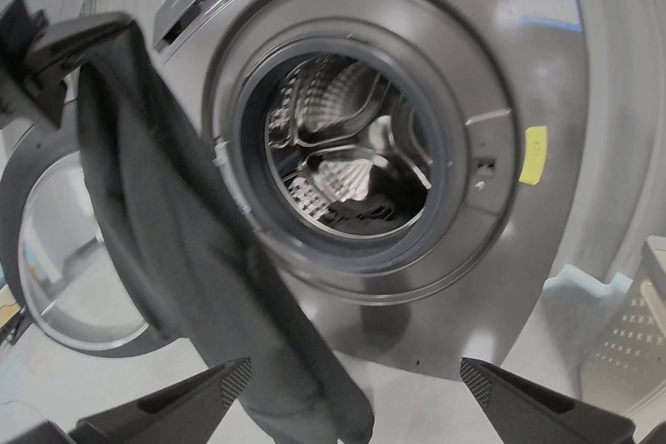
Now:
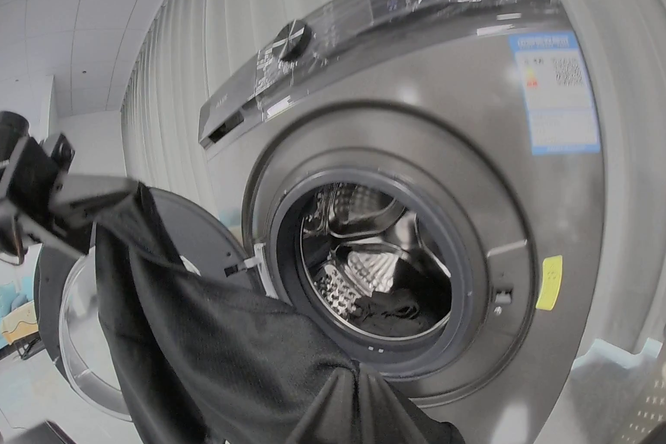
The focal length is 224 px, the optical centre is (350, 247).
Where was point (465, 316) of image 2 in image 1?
[446, 190]
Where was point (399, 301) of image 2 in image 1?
[373, 204]
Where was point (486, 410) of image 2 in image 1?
[465, 304]
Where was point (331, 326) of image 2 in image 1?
[303, 228]
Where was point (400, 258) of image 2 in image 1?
[374, 165]
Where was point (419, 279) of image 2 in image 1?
[394, 188]
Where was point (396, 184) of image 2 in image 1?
[368, 49]
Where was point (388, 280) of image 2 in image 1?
[362, 191]
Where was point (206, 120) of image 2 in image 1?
[160, 23]
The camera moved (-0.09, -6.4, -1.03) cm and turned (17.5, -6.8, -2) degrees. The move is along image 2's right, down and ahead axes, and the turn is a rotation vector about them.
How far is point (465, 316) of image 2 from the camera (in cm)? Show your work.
In image 1: (446, 190)
Lens distortion: too large to triangulate
Depth by eye ≈ 23.5 cm
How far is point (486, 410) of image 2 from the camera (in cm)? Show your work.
In image 1: (465, 304)
Lens distortion: too large to triangulate
Depth by eye ≈ 24.7 cm
